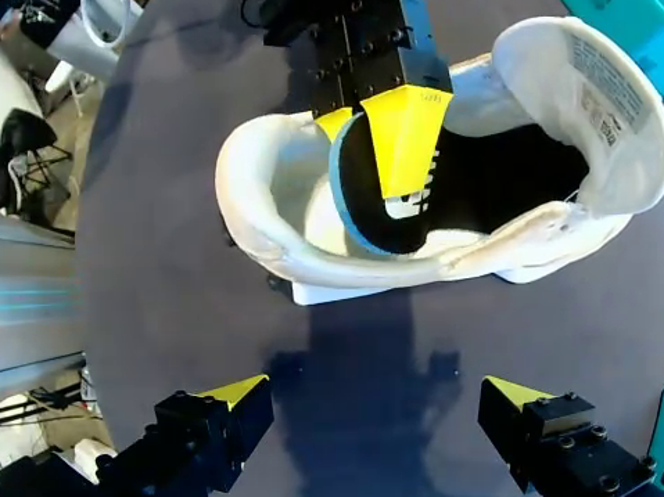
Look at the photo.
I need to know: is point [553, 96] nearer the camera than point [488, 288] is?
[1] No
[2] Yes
2
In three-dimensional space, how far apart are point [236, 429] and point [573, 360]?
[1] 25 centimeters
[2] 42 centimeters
1
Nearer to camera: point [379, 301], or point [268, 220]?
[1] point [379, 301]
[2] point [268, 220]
2
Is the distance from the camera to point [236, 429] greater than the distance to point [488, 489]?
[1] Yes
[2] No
2
